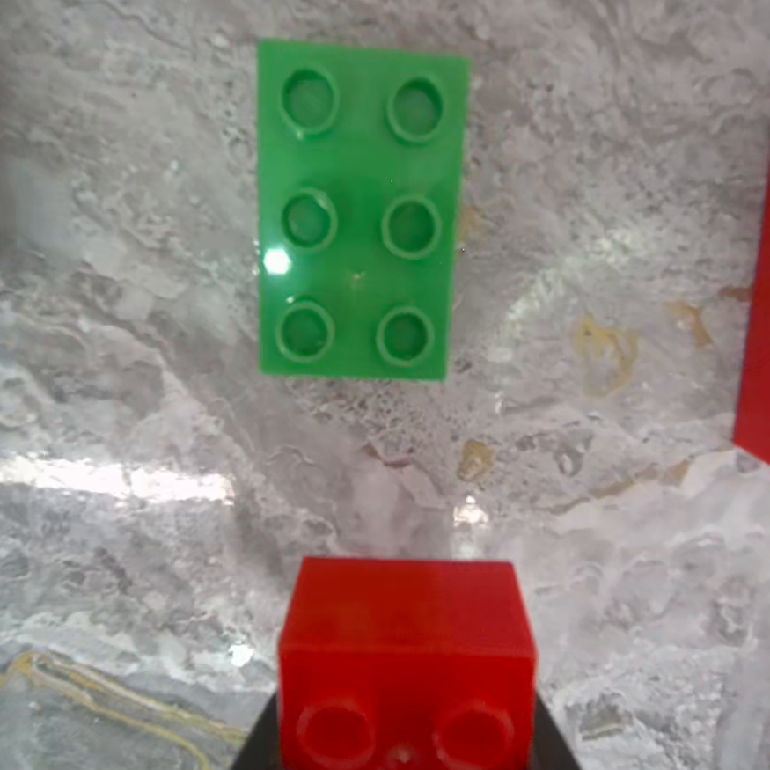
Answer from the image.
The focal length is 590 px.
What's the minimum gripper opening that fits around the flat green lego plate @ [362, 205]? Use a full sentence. The real width of the flat green lego plate @ [362, 205] is roughly 0.031 meters.
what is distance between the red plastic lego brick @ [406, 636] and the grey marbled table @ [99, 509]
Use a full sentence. A string stretched from the red plastic lego brick @ [406, 636] to the grey marbled table @ [99, 509] would measure 0.080 meters.
